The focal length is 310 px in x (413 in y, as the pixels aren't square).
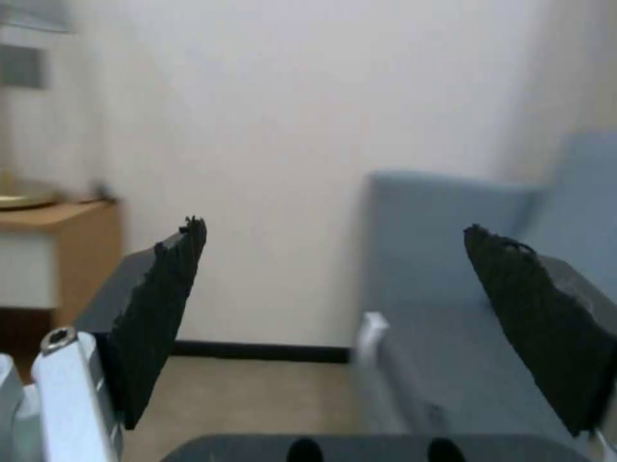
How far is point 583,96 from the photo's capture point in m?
1.09

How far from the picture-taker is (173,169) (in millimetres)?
1040

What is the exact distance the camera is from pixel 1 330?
3.227 ft

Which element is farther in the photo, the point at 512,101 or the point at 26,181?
the point at 512,101

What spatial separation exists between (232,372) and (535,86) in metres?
1.29

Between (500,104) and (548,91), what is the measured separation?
6.73 inches

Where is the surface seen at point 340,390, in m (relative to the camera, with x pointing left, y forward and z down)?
(-0.108, 1.068, 0.409)

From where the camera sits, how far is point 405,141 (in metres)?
1.08

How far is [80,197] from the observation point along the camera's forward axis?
945mm

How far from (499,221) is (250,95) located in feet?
2.77

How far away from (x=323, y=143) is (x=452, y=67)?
47.4 cm

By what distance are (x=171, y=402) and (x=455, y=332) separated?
2.710ft

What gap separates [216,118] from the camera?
102.7cm

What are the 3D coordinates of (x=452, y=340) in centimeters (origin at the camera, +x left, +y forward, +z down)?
(-33.9, 73.6, 19.3)

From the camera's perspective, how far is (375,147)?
3.531 ft

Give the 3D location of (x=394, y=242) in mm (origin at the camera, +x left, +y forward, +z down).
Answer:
(-267, 976, 24)

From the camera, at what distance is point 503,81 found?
106.5cm

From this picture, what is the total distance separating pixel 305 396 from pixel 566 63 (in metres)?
1.23

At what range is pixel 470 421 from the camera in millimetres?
501
